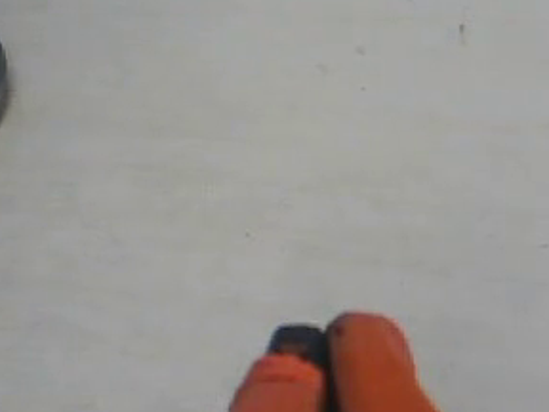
> Which is closer to the camera if you compare the spot at <35, 374> and the spot at <21, 239>? Format: JSON
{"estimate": "spot at <35, 374>"}
> depth from camera for the spot at <12, 271>
Use cm. Format: JSON
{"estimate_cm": 39.9}
> How far away does the spot at <195, 231> sit from the point where this was shot? Use cm. Format: JSON
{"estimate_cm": 39.9}
> Could you figure out which of the spot at <214, 235> and the spot at <90, 94> is farther away? Format: JSON
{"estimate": "spot at <90, 94>"}
